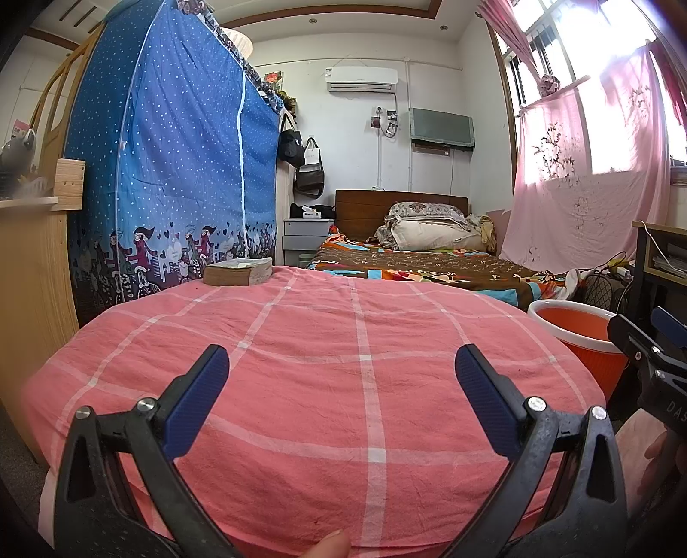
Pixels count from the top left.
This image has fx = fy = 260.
Give me the direct distance from the spot at 302,230 to the spot at 430,56. [meters] Round it. Reply in plain English.
=> A straight line from the spot at 302,230 to the spot at 430,56 would be 2.7 m long.
How far apart are the spot at 160,121 and the spot at 315,218 in real space, point to point (meters)? Round it. Reply in plain English.
=> The spot at 160,121 and the spot at 315,218 are 1.8 m apart.
For this image, determine the depth of the spot at 430,56. [meters] Round it. Reply in plain English.
=> Looking through the camera, the spot at 430,56 is about 2.3 m away.
What is the distance between the camera and the spot at 467,206 (meters)? Round it. Reply in plain English.
=> The camera is separated from the spot at 467,206 by 2.6 m.
What's the depth of the spot at 489,107 in this frame (meters)? Round it. Reply in plain English.
=> The spot at 489,107 sits 1.9 m from the camera.
Depth of the spot at 315,218 from the viewer (meters)? Round it. Reply in plain English.
=> From where the picture was taken, the spot at 315,218 is about 2.4 m away.
If you measured straight from the spot at 451,319 to the spot at 489,107 with a ruler, what would you get (meters)? Round it. Reply in plain English.
=> Straight-line distance, the spot at 451,319 to the spot at 489,107: 2.7 m.
